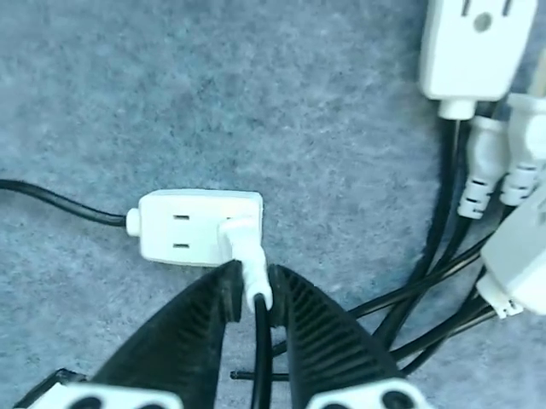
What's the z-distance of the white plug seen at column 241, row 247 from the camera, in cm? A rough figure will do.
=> 13 centimeters
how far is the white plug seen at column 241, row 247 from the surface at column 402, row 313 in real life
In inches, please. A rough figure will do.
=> 3 inches
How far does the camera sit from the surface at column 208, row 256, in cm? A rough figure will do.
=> 15 centimeters
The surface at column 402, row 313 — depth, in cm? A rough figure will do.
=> 16 centimeters
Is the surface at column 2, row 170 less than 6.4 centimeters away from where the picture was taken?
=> no
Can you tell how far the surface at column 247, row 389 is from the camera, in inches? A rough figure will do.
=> 7 inches
